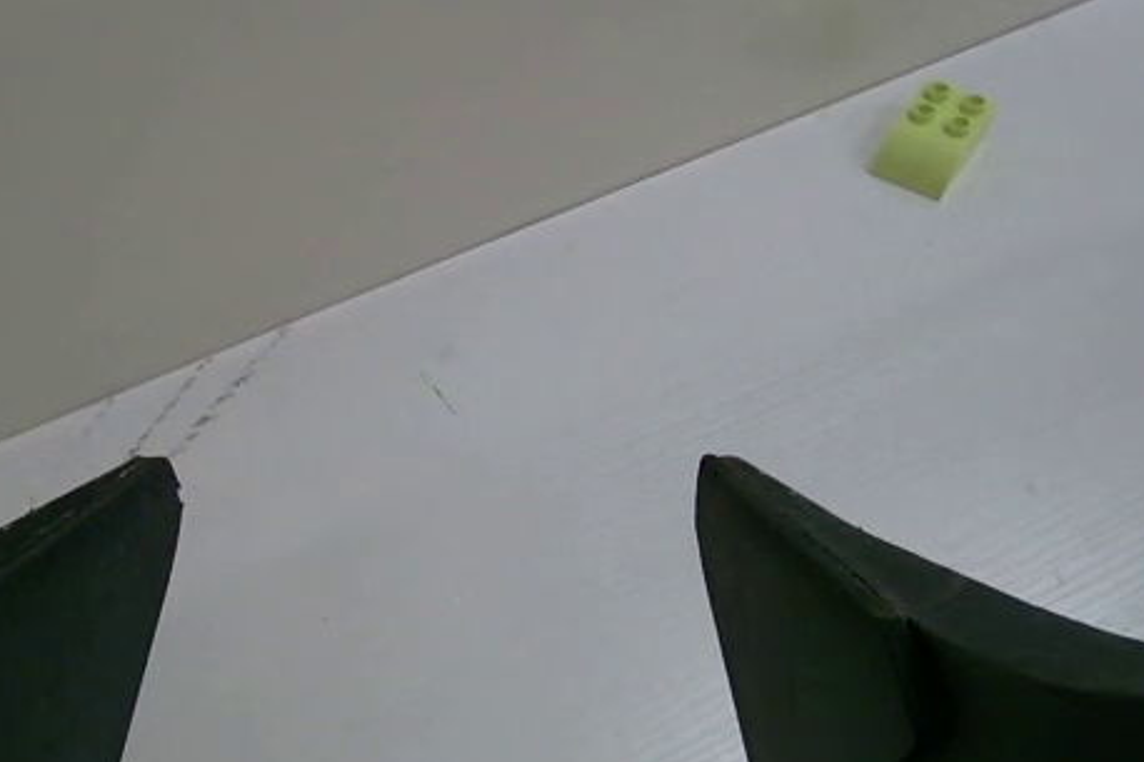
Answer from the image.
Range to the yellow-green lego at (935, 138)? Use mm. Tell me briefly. The yellow-green lego at (935, 138) is at a depth of 417 mm.
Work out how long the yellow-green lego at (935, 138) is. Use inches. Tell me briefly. The span of the yellow-green lego at (935, 138) along its longest direction is 2.0 in.
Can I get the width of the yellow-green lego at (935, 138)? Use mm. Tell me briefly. The width of the yellow-green lego at (935, 138) is 33 mm.
